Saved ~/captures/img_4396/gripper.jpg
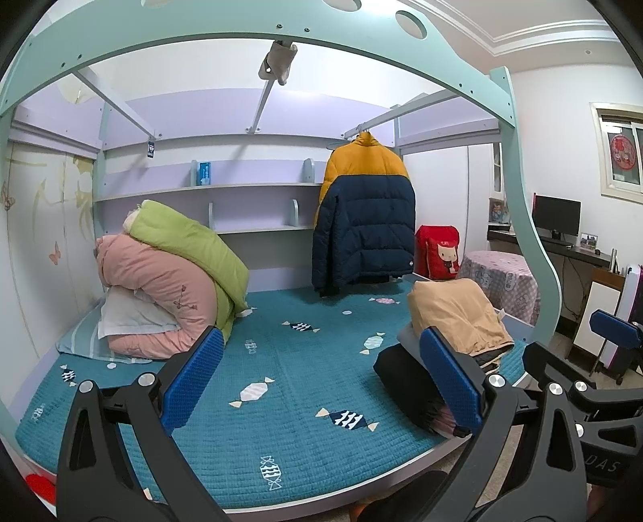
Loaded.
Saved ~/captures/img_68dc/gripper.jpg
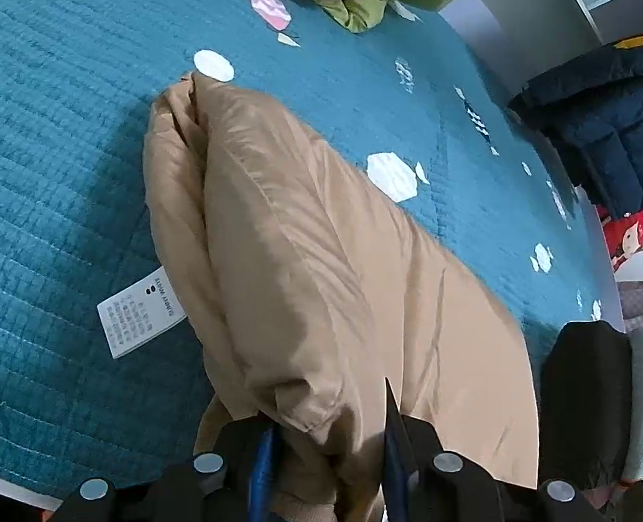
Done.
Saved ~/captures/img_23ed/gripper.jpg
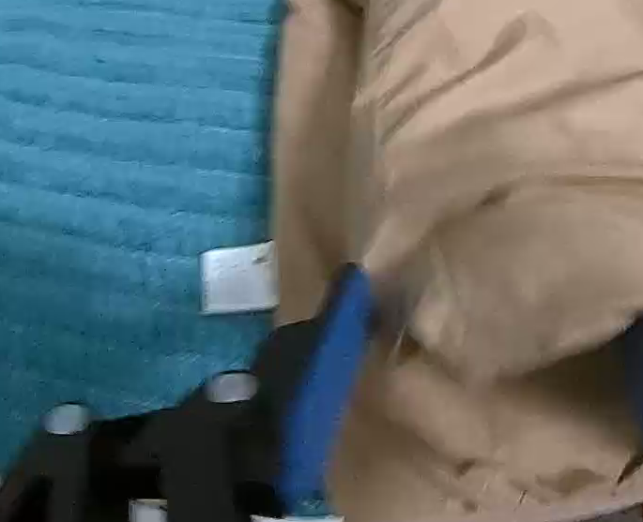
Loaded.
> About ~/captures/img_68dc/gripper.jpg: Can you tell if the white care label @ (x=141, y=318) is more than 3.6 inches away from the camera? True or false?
true
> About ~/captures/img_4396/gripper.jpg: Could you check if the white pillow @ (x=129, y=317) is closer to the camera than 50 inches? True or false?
true
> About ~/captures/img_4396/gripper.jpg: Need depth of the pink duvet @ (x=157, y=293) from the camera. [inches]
About 28.3 inches.
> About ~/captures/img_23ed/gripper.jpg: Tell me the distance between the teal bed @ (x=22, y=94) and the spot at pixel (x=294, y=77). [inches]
Looks like 5.2 inches.
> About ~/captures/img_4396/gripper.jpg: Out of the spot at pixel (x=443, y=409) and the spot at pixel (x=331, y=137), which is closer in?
That's the spot at pixel (x=443, y=409).
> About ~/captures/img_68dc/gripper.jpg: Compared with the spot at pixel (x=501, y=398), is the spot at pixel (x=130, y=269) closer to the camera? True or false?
true
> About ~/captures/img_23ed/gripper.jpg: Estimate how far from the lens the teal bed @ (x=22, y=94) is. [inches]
About 9.2 inches.
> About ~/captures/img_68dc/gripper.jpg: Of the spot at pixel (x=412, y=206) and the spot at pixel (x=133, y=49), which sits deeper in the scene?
That's the spot at pixel (x=412, y=206).
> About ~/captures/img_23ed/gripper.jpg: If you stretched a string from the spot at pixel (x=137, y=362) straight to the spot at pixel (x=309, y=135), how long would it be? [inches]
~4.3 inches
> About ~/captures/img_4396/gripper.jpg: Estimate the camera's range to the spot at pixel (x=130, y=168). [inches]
39.8 inches or so.
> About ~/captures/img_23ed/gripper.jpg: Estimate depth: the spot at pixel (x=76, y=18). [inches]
Estimated at 9.5 inches.
